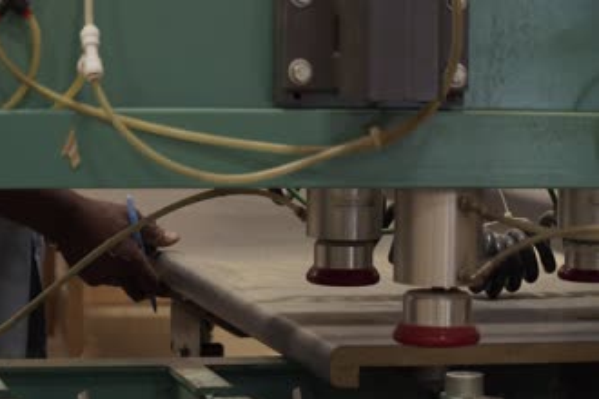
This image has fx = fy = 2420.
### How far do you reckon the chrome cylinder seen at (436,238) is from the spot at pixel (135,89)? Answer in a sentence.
A straight line from the chrome cylinder seen at (436,238) to the spot at pixel (135,89) would be 34 cm long.

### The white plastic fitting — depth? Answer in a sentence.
The z-distance from the camera to the white plastic fitting is 223 cm.

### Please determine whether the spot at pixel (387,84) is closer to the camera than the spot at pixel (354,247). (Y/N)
Y

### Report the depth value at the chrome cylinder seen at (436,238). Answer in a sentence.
The z-distance from the camera to the chrome cylinder seen at (436,238) is 238 cm.

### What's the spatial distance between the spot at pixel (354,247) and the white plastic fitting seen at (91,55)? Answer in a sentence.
The distance separating the spot at pixel (354,247) and the white plastic fitting seen at (91,55) is roughly 46 cm.

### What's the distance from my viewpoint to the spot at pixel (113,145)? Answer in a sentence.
Looking through the camera, the spot at pixel (113,145) is about 228 cm away.

